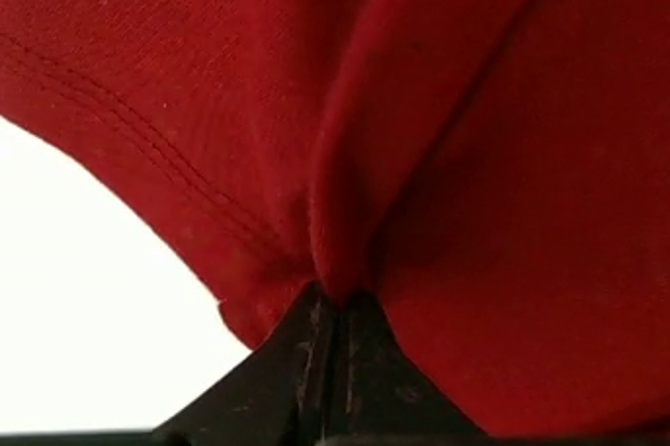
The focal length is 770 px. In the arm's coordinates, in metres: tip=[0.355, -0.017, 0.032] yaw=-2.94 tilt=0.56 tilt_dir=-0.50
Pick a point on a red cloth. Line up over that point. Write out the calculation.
Red cloth: pixel (577, 44)
Where the gripper would land: (375, 261)
Gap right in the picture ≈ 0.036 m
Gap up in the picture ≈ 0.053 m
Picture right, in the arm's axes = (cos(yaw), sin(yaw)) = (cos(-2.94), sin(-2.94)) = (-0.980, -0.200)
Picture up, in the arm's axes = (-sin(yaw), cos(yaw)) = (0.200, -0.980)
Move = gap right × picture right + gap up × picture up = 0.036 × (-0.980, -0.200) + 0.053 × (0.200, -0.980) = (-0.025, -0.059) m
New position = tip + move = (0.355, -0.017) + (-0.025, -0.059) = (0.330, -0.076) m
Distance to move = √((-0.025)² + (-0.059)²) = 0.064 m
Lined up already (within 0.02 m)? 0.064 ≥ 0.02, so no
